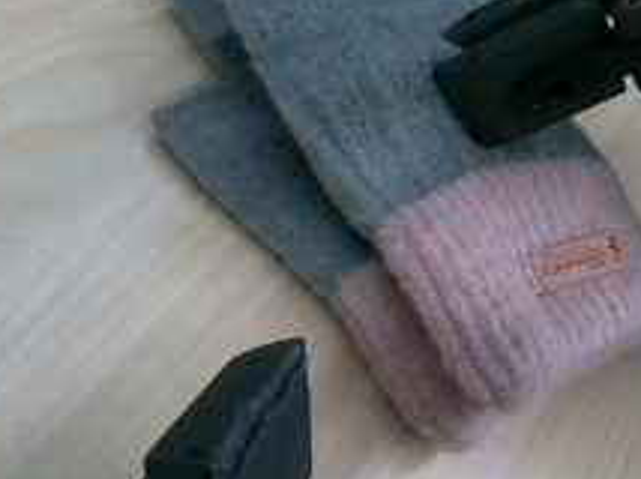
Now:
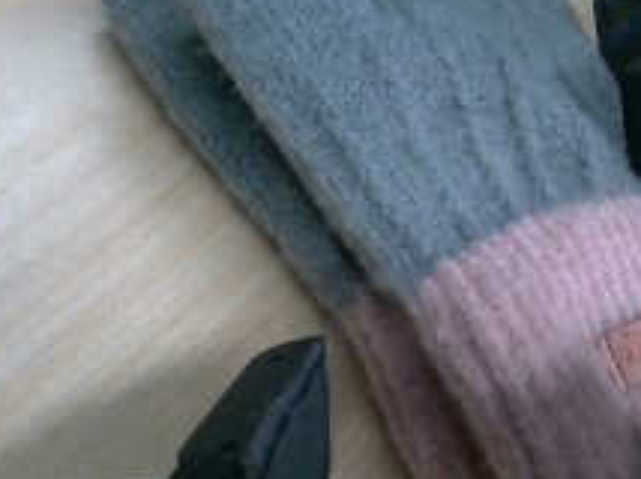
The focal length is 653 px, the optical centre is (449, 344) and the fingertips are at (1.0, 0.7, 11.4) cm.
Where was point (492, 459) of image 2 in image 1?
[443, 350]
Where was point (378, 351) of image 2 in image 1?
[360, 318]
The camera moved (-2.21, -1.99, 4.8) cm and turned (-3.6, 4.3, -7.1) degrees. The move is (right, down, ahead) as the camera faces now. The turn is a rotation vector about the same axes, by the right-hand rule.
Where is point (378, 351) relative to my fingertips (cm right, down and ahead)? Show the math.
Match in image 1: (360, 318)
Lens distortion: small
With the camera's turn undone = (360, 318) rotated by (3.6, -4.3, 7.1) degrees = (316, 262)
Disparity in y = 262 - 351 = -89 px
Pixels from centre = 262 - 344 = -82 px
Depth = (focal length * move down - pixels from centre * move ahead) / disparity = (653 * (-1.99) - (-82) * 4.8) / (-89) = (-1299.47 - (-393.6)) / (-89) = -905.87 / (-89) = 10.2 cm
Right of the camera = (x - centre x) * depth / focal length = (378 - 449) * 10.2 / 653 = -1.1 cm
Down from the camera = (y - centre y) * depth / focal length = (351 - 344) * 10.2 / 653 = 0.1 cm
Offset = (right, down, depth) - fingertips = (-1.1, 0.1, 10.2) - (1.0, 0.7, 11.4) = (-2.1, -0.6, -1.2) cm
Would closing now pinch that exact spot? maybe
